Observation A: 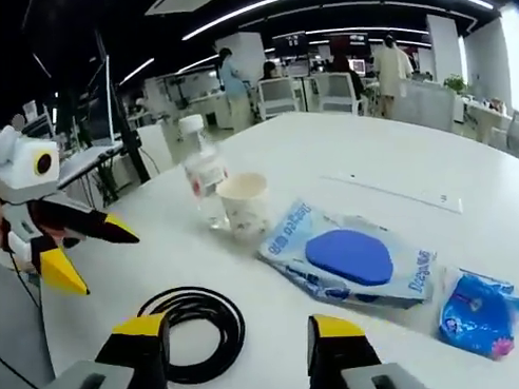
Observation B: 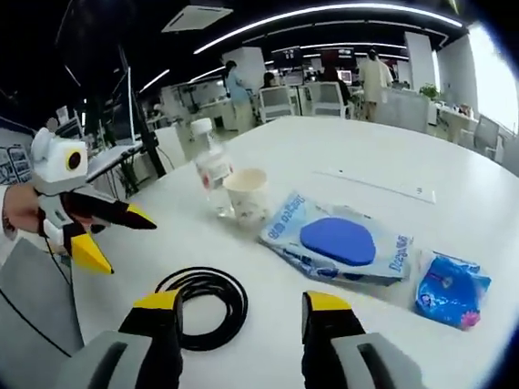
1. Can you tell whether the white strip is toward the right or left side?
left
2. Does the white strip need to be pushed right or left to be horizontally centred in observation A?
right
